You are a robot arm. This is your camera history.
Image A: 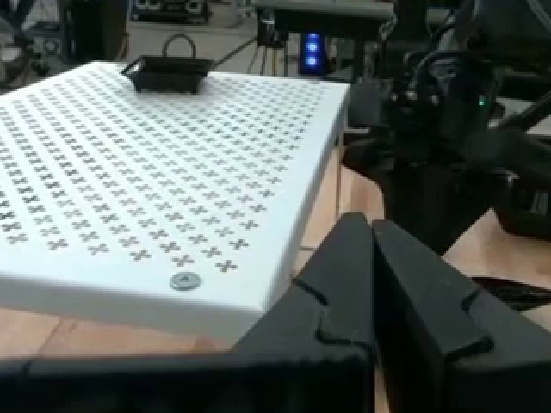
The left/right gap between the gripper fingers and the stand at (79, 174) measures 12.4 centimetres to the left.
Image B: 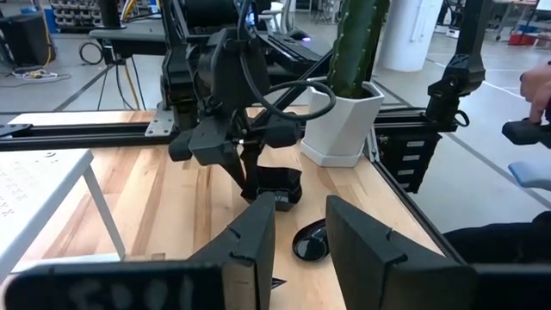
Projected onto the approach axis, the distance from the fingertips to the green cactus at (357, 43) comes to 37.8 centimetres.
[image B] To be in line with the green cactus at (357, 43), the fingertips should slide 11.4 centimetres to the right.
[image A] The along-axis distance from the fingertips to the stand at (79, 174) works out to 14.1 centimetres.
